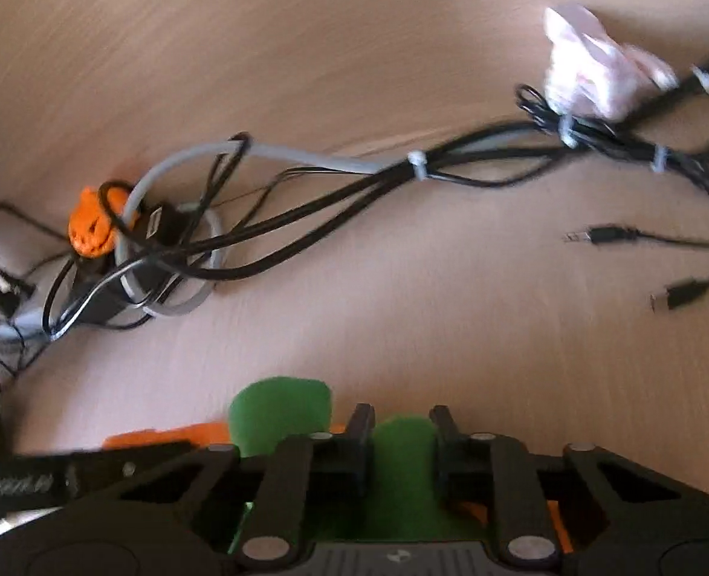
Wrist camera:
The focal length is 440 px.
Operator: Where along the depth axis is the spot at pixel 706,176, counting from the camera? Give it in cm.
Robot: 15.5 centimeters.
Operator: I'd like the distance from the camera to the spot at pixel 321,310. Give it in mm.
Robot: 228 millimeters.
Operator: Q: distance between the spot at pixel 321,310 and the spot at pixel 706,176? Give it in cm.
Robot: 19.8 centimeters.
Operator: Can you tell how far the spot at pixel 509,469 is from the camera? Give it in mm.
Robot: 77 millimeters.
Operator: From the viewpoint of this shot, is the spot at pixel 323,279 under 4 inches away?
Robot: No.
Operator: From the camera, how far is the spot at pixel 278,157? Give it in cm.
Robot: 23.8 centimeters.
